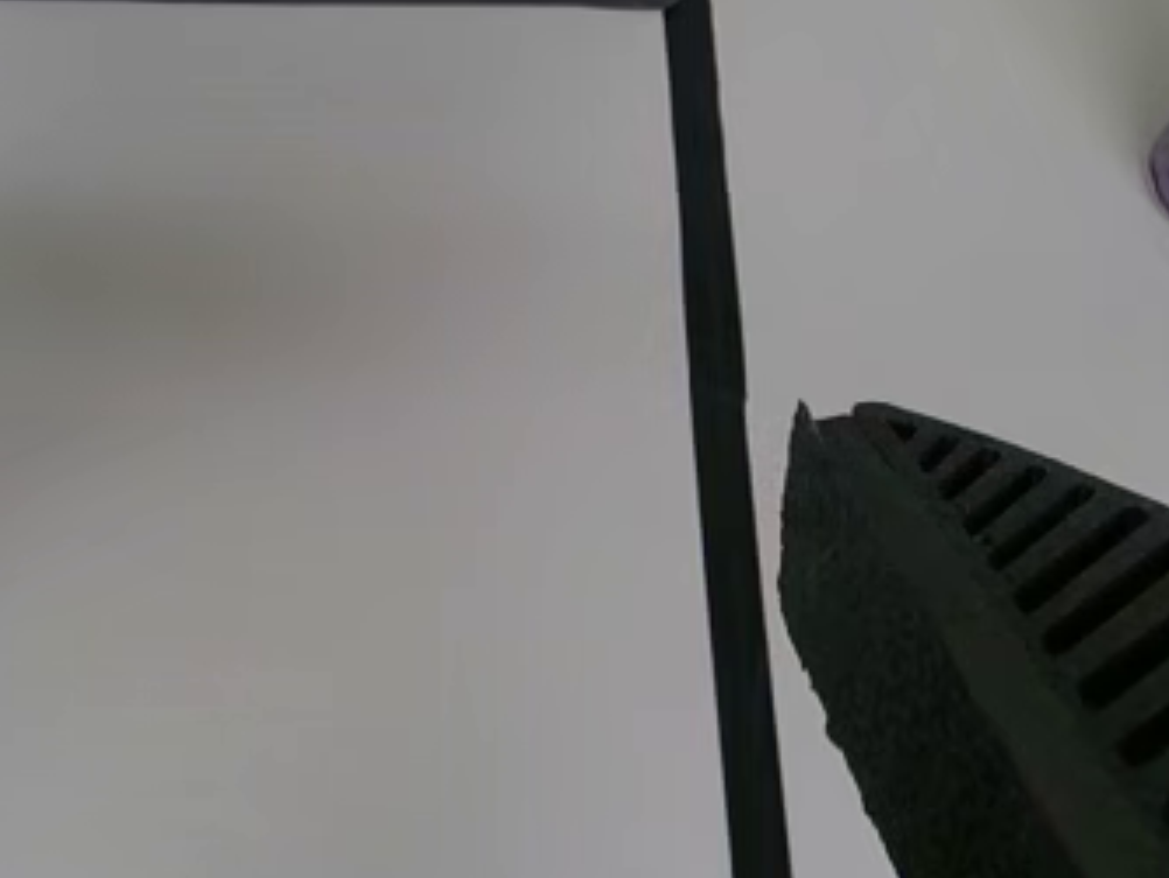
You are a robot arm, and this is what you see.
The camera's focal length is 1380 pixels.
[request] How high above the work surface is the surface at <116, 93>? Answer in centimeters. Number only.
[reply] 0.0
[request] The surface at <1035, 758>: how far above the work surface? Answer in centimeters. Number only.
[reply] 35.9
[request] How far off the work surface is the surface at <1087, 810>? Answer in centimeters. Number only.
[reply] 36.2
